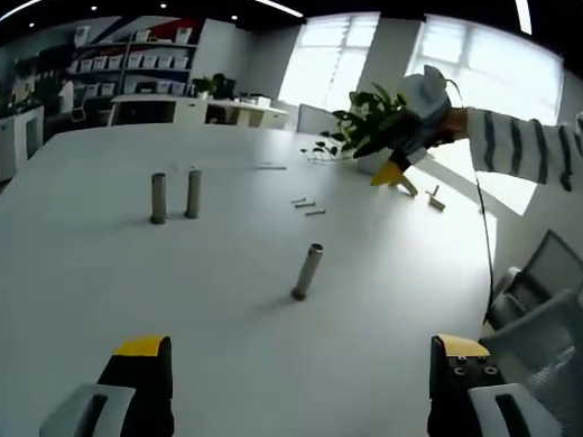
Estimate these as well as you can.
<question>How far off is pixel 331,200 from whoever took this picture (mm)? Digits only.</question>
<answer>515</answer>
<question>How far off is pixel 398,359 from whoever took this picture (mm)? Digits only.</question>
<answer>191</answer>
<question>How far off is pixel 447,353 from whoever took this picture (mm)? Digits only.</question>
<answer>76</answer>
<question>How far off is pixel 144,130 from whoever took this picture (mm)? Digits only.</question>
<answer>699</answer>
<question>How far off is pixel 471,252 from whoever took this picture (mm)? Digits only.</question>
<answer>508</answer>
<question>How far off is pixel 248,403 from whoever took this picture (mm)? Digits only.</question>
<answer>130</answer>
